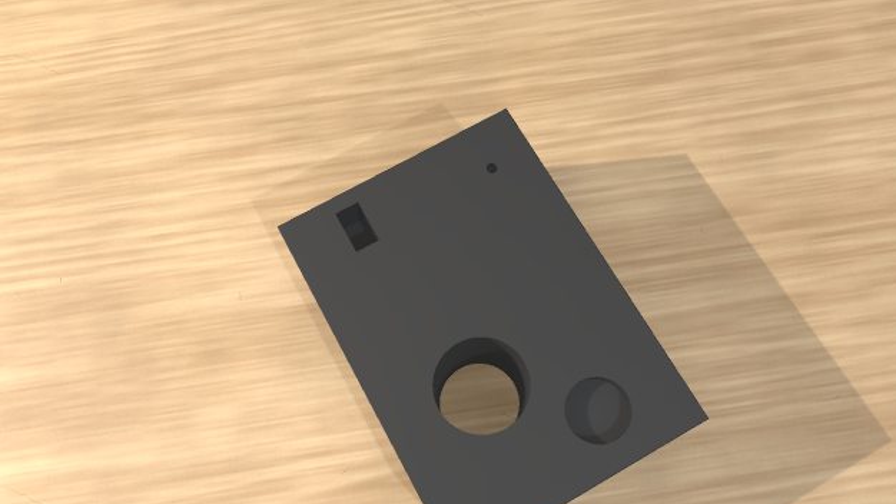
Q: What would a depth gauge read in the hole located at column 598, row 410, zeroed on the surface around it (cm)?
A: 0.5
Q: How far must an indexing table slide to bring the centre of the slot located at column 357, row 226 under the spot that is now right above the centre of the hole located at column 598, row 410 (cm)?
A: 10.6
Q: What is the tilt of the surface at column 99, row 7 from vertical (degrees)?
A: 90
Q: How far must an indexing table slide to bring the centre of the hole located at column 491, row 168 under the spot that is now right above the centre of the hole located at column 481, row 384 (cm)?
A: 8.0
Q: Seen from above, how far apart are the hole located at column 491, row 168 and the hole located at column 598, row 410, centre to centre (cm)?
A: 9.5
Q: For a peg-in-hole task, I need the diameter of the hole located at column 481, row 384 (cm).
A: 3.3
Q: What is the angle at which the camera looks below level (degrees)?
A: 71
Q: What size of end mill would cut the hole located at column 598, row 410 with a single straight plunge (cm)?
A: 2.2
